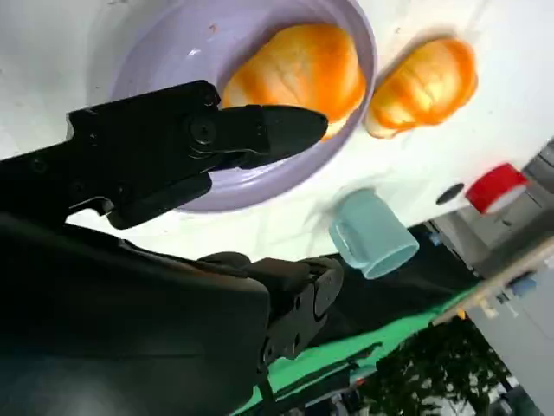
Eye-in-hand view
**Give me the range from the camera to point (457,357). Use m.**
3.263 m

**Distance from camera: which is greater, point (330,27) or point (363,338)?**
point (363,338)

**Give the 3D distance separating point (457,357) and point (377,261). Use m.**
3.560 m

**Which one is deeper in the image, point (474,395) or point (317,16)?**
point (474,395)

